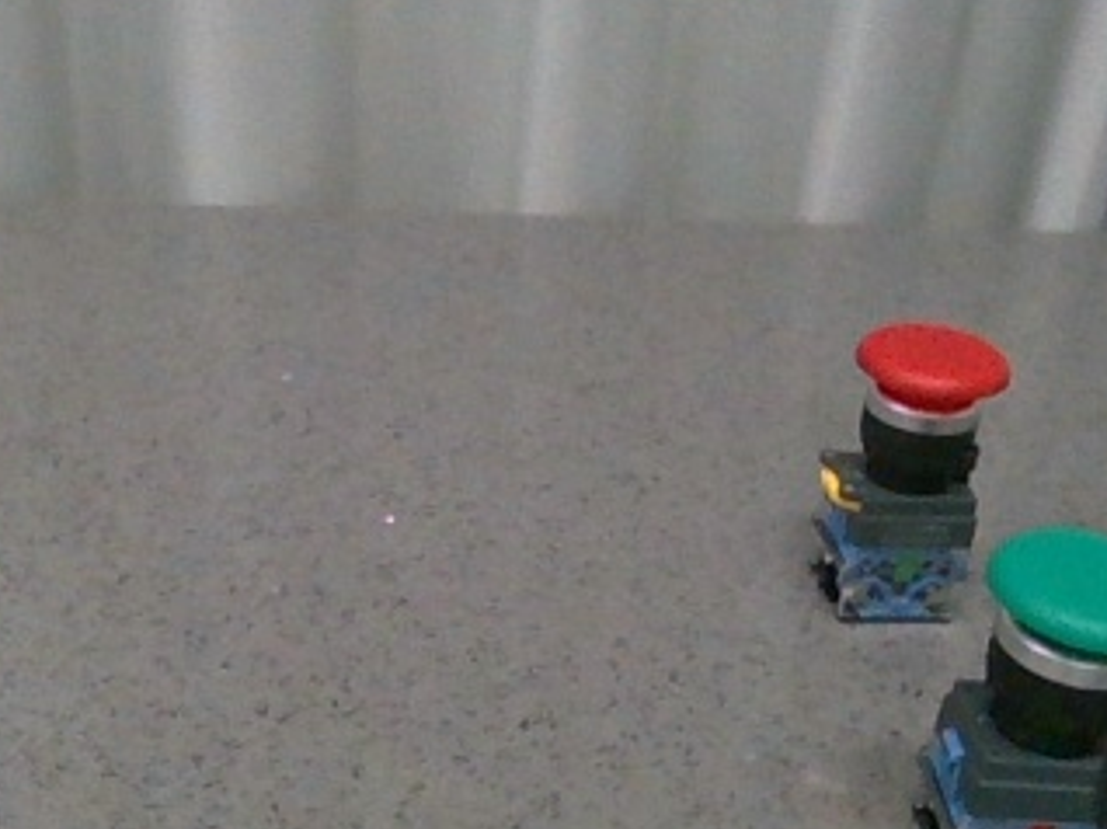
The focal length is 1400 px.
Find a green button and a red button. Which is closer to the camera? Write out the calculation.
Green button: pixel (1084, 593), depth: about 25.5 cm
Red button: pixel (931, 367), depth: about 34.2 cm
Compare the depths: 25.5 < 34.2
Answer: green button
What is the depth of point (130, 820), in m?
0.30
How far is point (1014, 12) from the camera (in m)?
0.64
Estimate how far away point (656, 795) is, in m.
0.31
